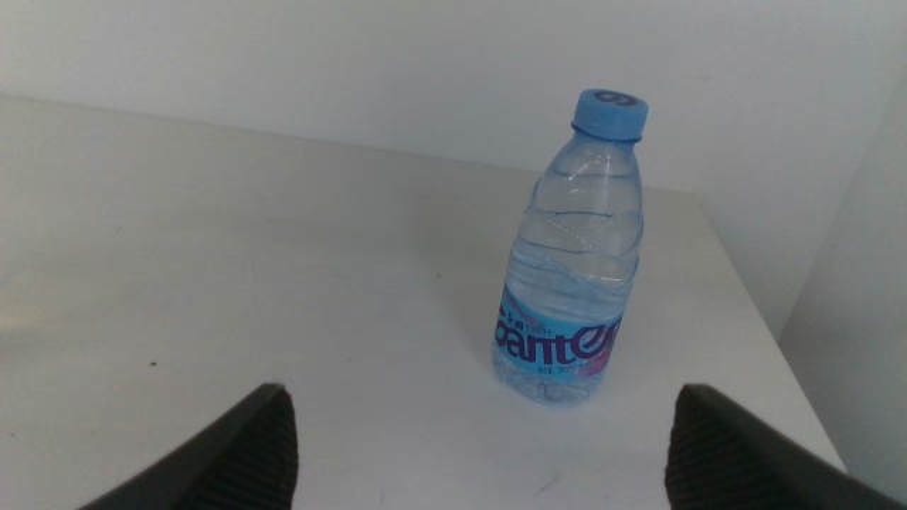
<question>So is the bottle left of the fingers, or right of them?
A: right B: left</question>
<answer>A</answer>
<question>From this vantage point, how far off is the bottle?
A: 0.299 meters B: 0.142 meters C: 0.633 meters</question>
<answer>A</answer>
